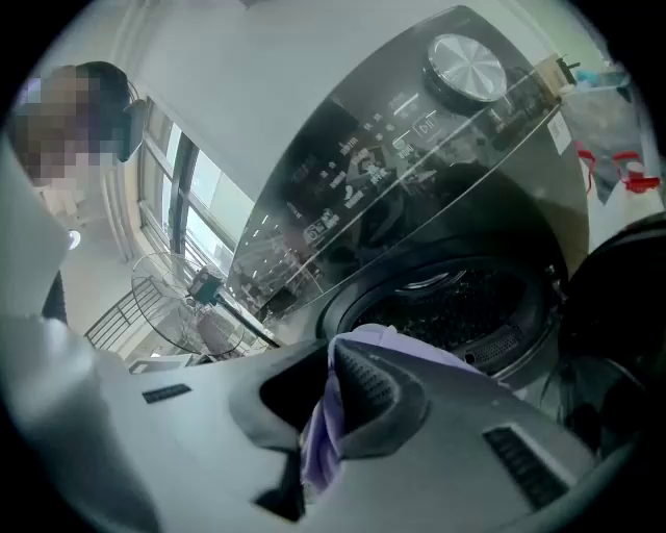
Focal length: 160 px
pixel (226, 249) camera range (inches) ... 72
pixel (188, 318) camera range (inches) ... 100
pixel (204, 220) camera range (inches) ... 63
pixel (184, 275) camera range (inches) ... 110
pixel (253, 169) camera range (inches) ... 35
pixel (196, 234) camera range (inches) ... 75
